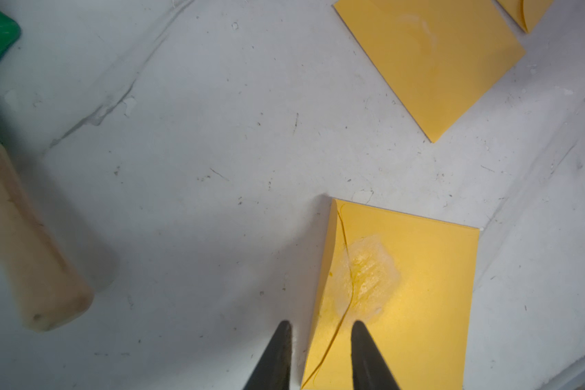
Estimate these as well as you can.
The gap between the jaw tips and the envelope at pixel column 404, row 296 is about 7.8 cm.
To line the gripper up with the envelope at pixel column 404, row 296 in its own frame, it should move 5.3 cm to the right and 3.2 cm down.
